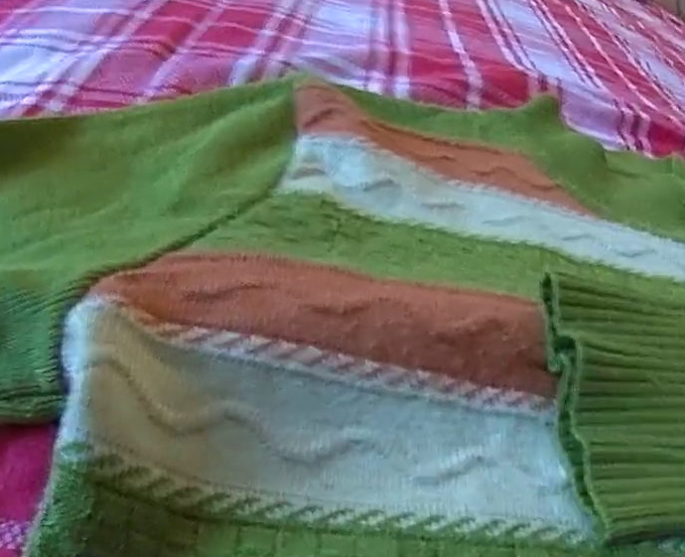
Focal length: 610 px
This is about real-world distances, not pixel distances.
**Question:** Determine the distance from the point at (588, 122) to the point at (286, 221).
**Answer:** Best guess: 9.7 inches.

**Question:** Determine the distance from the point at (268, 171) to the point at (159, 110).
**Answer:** Best guess: 2.5 inches.

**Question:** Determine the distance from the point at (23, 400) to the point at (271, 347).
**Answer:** Best guess: 2.4 inches.

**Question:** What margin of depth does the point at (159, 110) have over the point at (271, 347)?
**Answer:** 4.1 inches more distance.

